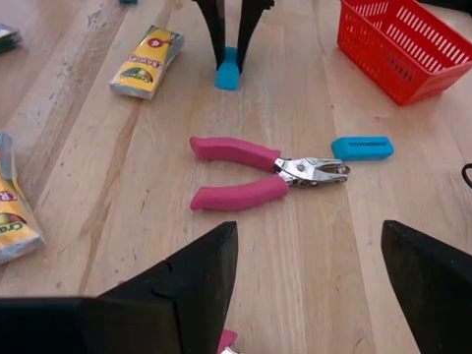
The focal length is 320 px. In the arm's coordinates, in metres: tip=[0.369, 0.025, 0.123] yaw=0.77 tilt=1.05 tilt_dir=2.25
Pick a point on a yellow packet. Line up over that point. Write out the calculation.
Yellow packet: pixel (0, 226)
Where the gripper would land: (264, 327)
Gap right in the image ≈ -0.158 m
Gap up in the image ≈ 0.039 m
Image right, in the arm's axes = (cos(yaw), sin(yaw)) = (cos(0.77), sin(0.77)) = (0.718, 0.696)
Image up, in the arm's axes = (-sin(yaw), cos(yaw)) = (-0.696, 0.718)
Move = gap right × image right + gap up × image up = -0.158 × (0.718, 0.696) + 0.039 × (-0.696, 0.718) = (-0.141, -0.082) m
Goal = tip + move = (0.369, 0.025) + (-0.141, -0.082) = (0.228, -0.057) m
Distance to move = √((-0.141)² + (-0.082)²) = 0.163 m
Lined up to begin with (within 0.02 m)? 0.163 ≥ 0.02, so no
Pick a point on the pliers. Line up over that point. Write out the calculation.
Pliers: pixel (311, 171)
Where the gripper would land: (264, 327)
Gap right in the image ≈ 0.033 m
Gap up in the image ≈ 0.119 m
Image right, in the arm's axes = (cos(yaw), sin(yaw)) = (cos(0.77), sin(0.77)) = (0.718, 0.696)
Image up, in the arm's axes = (-sin(yaw), cos(yaw)) = (-0.696, 0.718)
Move = gap right × image right + gap up × image up = 0.033 × (0.718, 0.696) + 0.119 × (-0.696, 0.718) = (-0.059, 0.108) m
Goal = tip + move = (0.369, 0.025) + (-0.059, 0.108) = (0.310, 0.133) m
Distance to move = √((-0.059)² + 0.108²) = 0.123 m
Lined up to begin with (within 0.02 m)? 0.123 ≥ 0.02, so no
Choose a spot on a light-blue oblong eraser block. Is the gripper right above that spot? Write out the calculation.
Light-blue oblong eraser block: pixel (352, 147)
Where the gripper would land: (264, 327)
Gap right in the image ≈ 0.074 m
Gap up in the image ≈ 0.154 m
Image right, in the arm's axes = (cos(yaw), sin(yaw)) = (cos(0.77), sin(0.77)) = (0.718, 0.696)
Image up, in the arm's axes = (-sin(yaw), cos(yaw)) = (-0.696, 0.718)
Move = gap right × image right + gap up × image up = 0.074 × (0.718, 0.696) + 0.154 × (-0.696, 0.718) = (-0.054, 0.162) m
Goal = tip + move = (0.369, 0.025) + (-0.054, 0.162) = (0.315, 0.187) m
Distance to move = √((-0.054)² + 0.162²) = 0.171 m
Lined up (within 0.02 m)? 0.171 ≥ 0.02, so no
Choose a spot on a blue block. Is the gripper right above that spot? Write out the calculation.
Blue block: pixel (228, 75)
Where the gripper would land: (264, 327)
Gap right in the image ≈ -0.047 m
Gap up in the image ≈ 0.228 m
Image right, in the arm's axes = (cos(yaw), sin(yaw)) = (cos(0.77), sin(0.77)) = (0.718, 0.696)
Image up, in the arm's axes = (-sin(yaw), cos(yaw)) = (-0.696, 0.718)
Move = gap right × image right + gap up × image up = -0.047 × (0.718, 0.696) + 0.228 × (-0.696, 0.718) = (-0.192, 0.131) m
Goal = tip + move = (0.369, 0.025) + (-0.192, 0.131) = (0.177, 0.156) m
Distance to move = √((-0.192)² + 0.131²) = 0.232 m
Lined up (within 0.02 m)? 0.232 ≥ 0.02, so no
